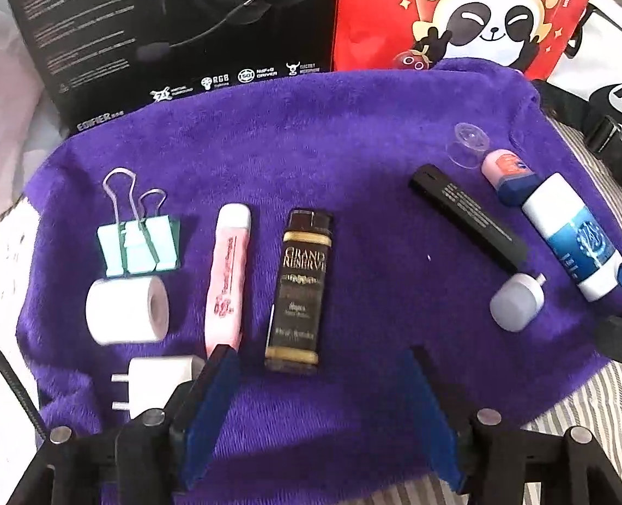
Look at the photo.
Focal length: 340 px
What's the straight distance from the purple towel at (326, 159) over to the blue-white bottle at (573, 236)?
approx 15.3 cm
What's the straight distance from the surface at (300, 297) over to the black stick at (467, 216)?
approx 10.1 cm
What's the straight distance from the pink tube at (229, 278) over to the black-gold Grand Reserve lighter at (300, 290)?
approx 3.2 cm
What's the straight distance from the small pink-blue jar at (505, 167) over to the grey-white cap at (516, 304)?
approx 9.0 cm
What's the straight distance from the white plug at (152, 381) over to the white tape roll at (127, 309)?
approx 3.2 cm
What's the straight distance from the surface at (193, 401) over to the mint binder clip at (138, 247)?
approx 10.0 cm
